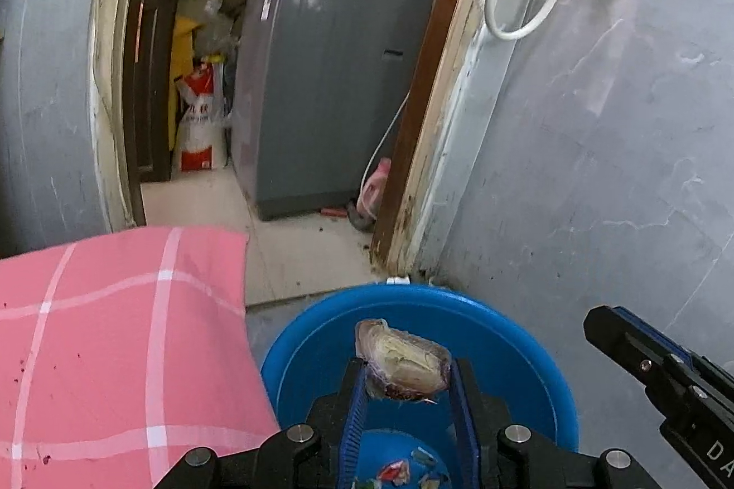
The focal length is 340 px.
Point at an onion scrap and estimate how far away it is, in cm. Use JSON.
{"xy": [401, 368], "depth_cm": 11.1}
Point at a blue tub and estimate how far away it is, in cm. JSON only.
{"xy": [532, 352], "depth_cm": 32.1}
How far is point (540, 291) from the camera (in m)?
0.73
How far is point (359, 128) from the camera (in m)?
1.04
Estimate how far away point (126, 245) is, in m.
0.19
